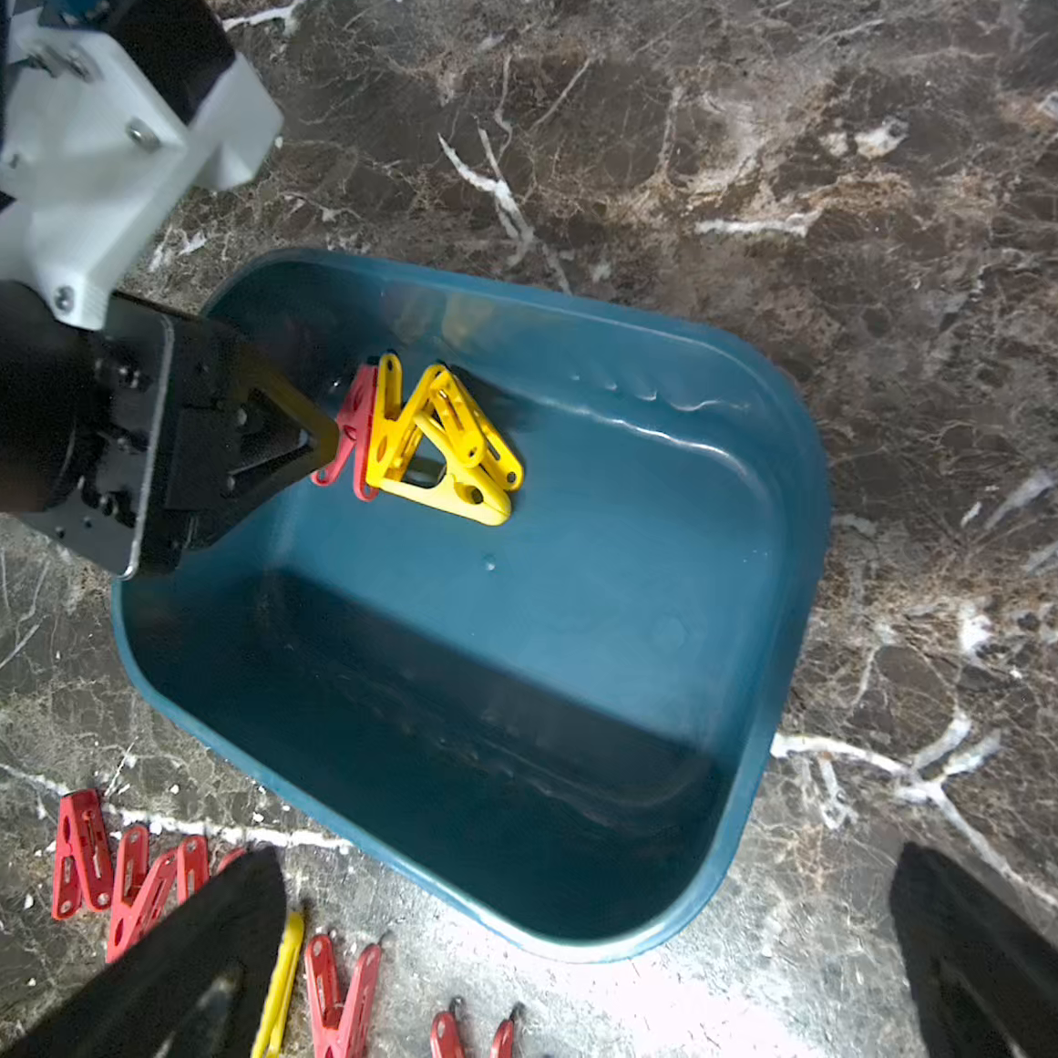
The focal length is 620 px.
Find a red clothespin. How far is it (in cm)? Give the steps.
Pixel: (83, 843)
Opposite edges: (82, 790), (82, 906)
Apparent size = 906 − 790 = 116 px
Actual size ≈ 5.6 cm
Depth = focal length × actual size / apparent size = 620 × 5.6 / 116 = 29.9 cm
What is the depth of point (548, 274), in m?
0.265
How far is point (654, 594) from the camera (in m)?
0.228
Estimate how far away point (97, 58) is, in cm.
15.0
